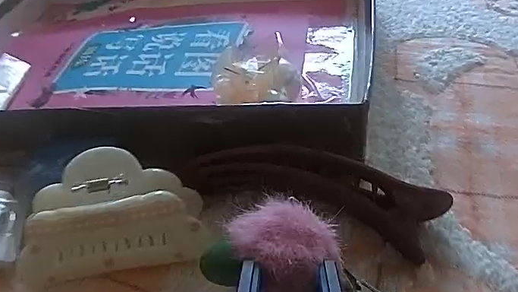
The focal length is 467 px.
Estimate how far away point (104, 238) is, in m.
0.155
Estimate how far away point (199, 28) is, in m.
0.314
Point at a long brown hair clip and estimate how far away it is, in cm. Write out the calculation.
Location: (331, 178)
Endpoints: (209, 154), (423, 224)
Size in the image = √((423 - 209)² + (224 - 154)²) = 225 px
Real size ≈ 9.0 cm
Distance = focal length × real size / size in the image = 467 × 9.0 / 225 = 18.7 cm
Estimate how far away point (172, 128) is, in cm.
18.8
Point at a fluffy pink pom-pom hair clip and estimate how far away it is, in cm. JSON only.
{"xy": [285, 235], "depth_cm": 12.3}
